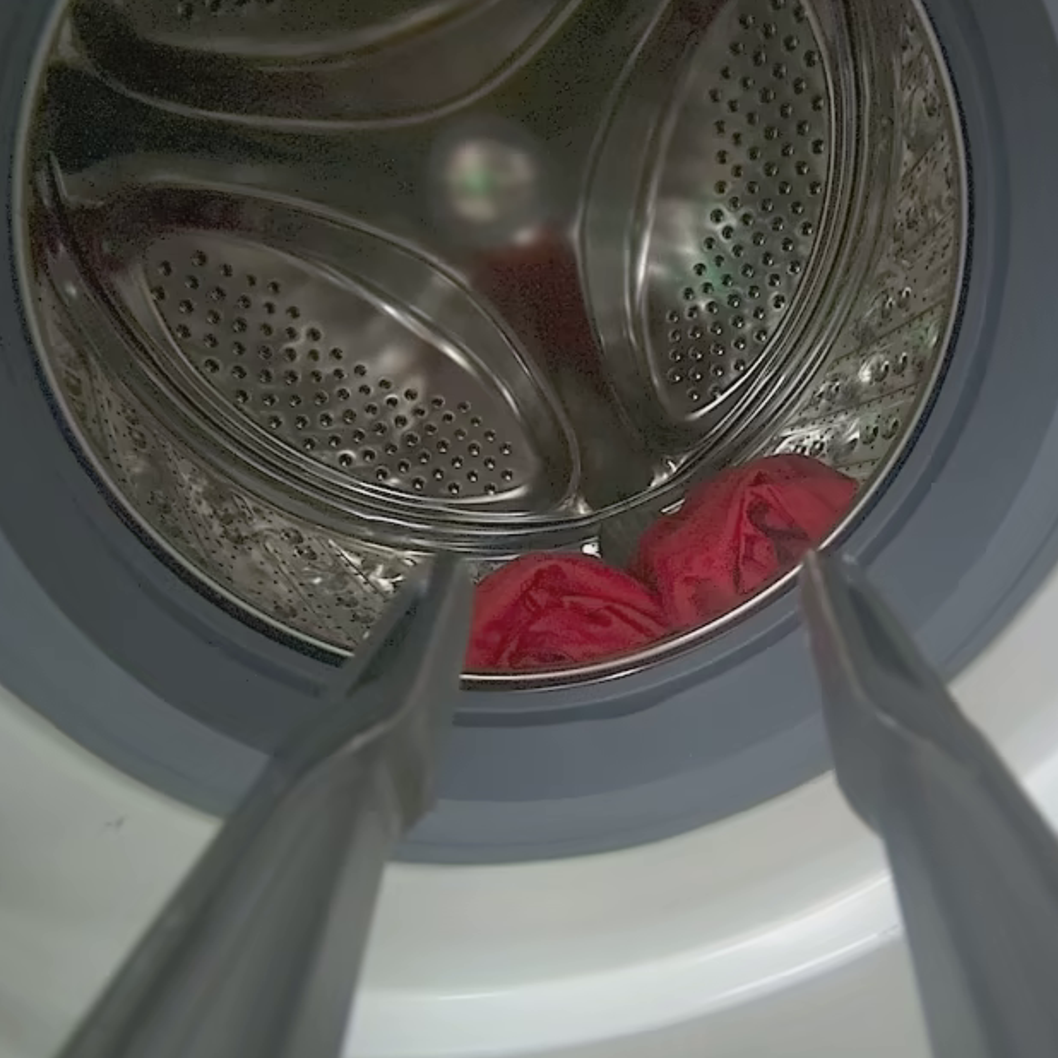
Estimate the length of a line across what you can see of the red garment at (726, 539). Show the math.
Actual size ≈ 10.7 cm
Endpoints: (654, 589), (829, 469)
Apparent size = sqrt((829 - 654)^2 + (589 - 469)^2) = 212 px
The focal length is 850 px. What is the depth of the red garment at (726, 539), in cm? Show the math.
Distance = focal length * actual size / apparent size = 850 * 10.7 / 212 = 42.9 cm
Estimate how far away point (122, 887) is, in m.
0.267
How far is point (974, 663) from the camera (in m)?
0.297
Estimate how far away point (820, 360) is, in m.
0.612
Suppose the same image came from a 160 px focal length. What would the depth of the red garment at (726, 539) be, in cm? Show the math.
Distance = focal length * actual size / apparent size = 160 * 10.7 / 212 = 8.1 cm
